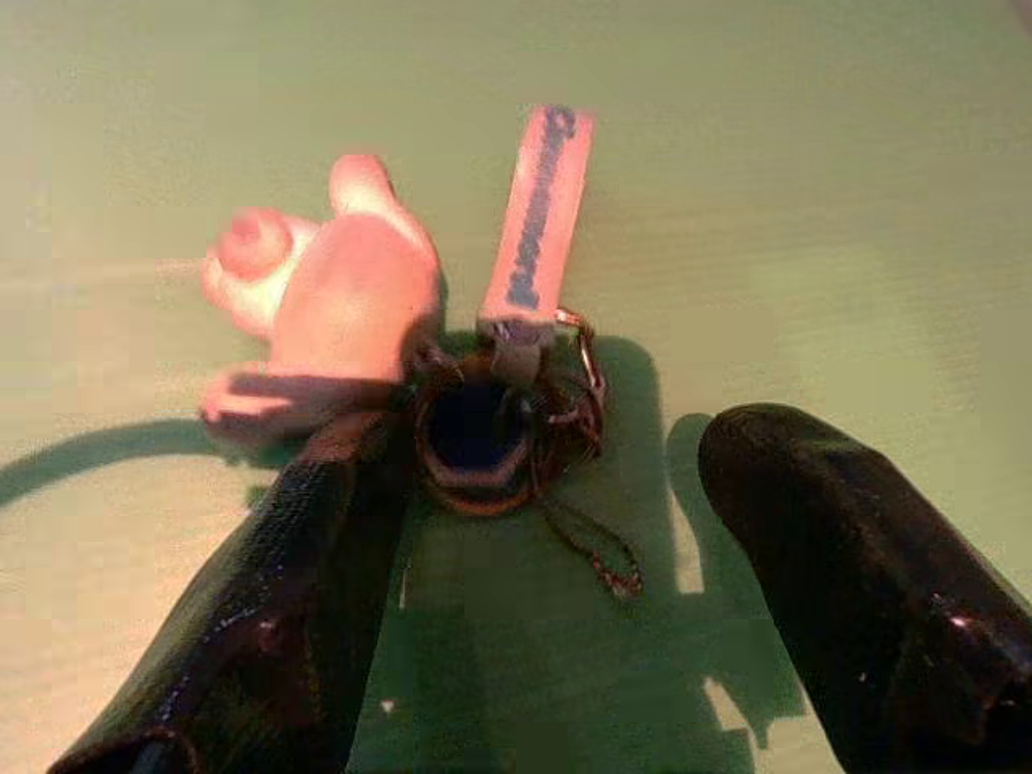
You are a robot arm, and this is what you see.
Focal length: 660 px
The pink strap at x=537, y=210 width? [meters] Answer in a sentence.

The pink strap at x=537, y=210 is approximately 0.012 meters in width.

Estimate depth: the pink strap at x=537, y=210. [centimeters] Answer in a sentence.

From where the picture was taken, the pink strap at x=537, y=210 is about 11.8 centimeters away.

